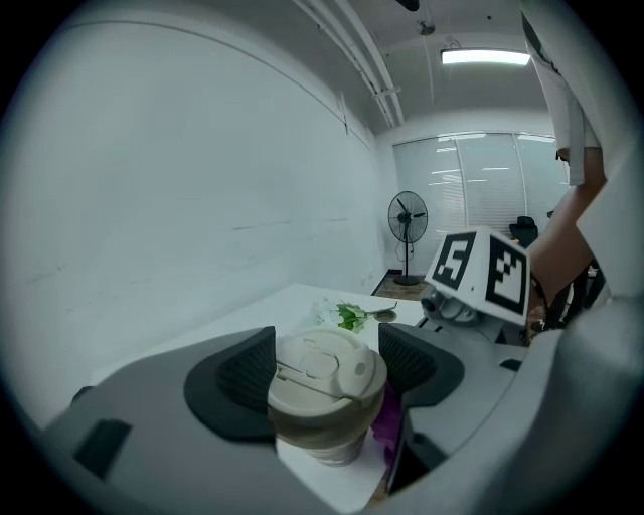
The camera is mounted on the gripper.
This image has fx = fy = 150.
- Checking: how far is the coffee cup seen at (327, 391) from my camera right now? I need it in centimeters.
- Maybe 6.3cm.
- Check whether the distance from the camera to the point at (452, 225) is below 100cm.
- no
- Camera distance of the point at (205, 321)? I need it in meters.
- Around 0.445m.
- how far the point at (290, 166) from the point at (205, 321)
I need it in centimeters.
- It comes to 86.6cm.
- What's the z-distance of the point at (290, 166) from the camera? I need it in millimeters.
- Depth: 794mm.
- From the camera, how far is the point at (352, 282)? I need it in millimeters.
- Maybe 1505mm.
